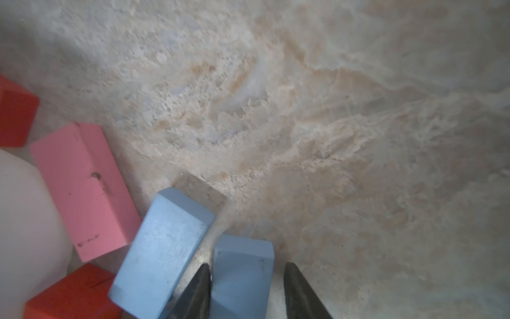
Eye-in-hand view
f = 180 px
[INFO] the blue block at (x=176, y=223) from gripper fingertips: 45 millimeters.
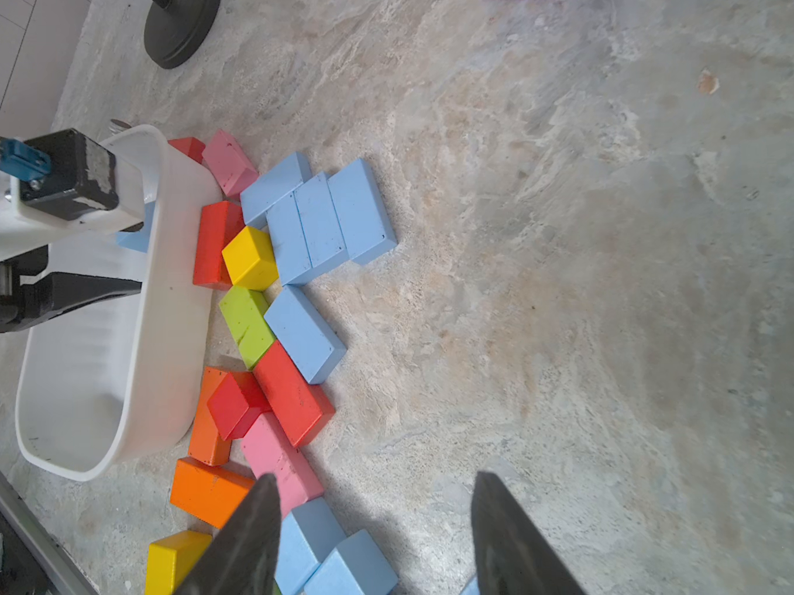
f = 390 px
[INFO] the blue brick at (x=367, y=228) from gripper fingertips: 175 millimeters.
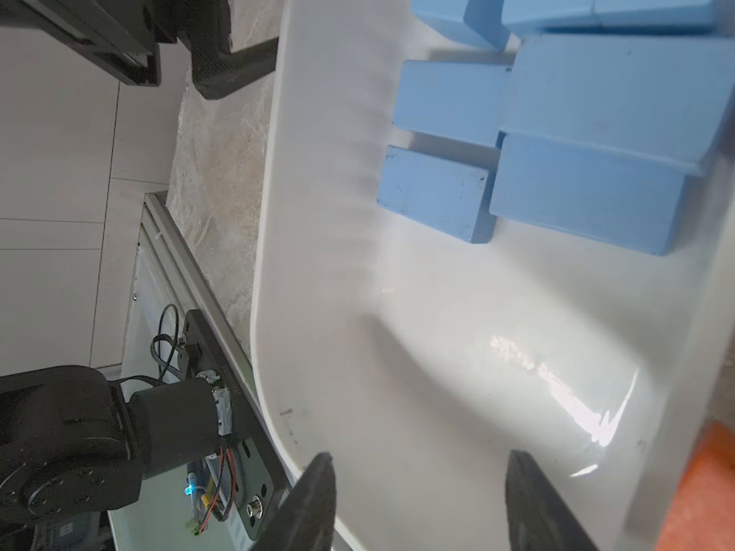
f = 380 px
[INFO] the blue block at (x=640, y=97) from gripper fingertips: 109 millimeters.
